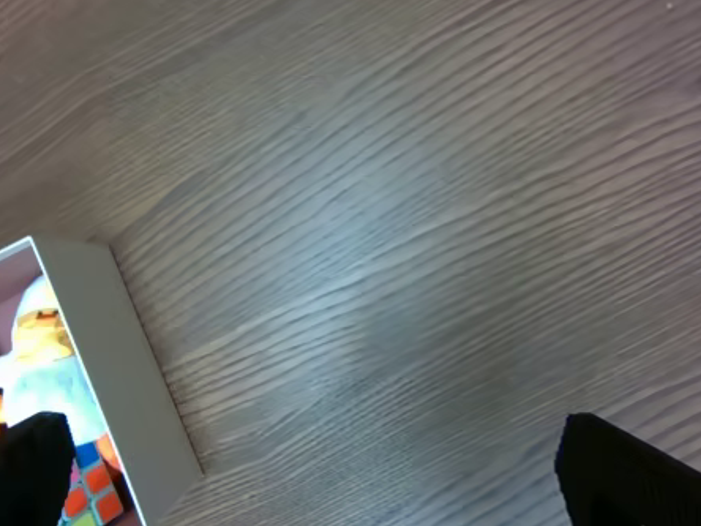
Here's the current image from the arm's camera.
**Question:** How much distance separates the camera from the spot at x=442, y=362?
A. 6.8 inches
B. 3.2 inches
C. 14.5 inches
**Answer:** C.

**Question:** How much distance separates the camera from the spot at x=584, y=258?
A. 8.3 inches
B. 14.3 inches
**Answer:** B.

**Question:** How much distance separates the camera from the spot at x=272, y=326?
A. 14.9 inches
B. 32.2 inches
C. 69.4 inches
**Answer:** A.

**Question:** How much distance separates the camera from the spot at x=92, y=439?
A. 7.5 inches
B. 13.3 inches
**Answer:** B.

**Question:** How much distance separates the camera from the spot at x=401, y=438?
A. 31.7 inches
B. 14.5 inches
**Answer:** B.

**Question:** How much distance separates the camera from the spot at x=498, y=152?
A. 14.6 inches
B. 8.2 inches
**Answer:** A.

